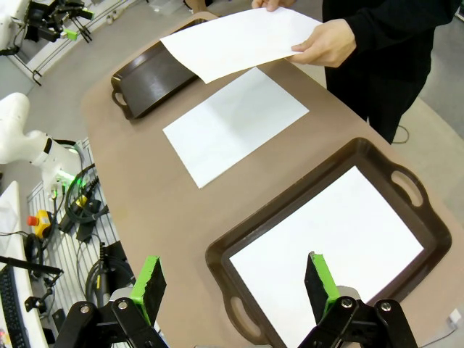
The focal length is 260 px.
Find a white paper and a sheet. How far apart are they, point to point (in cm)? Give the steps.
White paper: at (349, 224), depth ≈ 43.6 cm
Sheet: at (225, 128), depth ≈ 60.0 cm
Difference in the image plane ≈ 30.1 cm
Depth difference = 60.0 − 43.6 = 16.4 cm
Straight-line distance = √(difference in the image plane² + depth difference²) = √(30.1² + 16.4²) = 34.3 cm
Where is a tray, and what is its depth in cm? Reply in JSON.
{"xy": [396, 184], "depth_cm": 43.2}
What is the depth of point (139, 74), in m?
0.789
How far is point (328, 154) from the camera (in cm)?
50.6
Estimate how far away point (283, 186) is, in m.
0.506
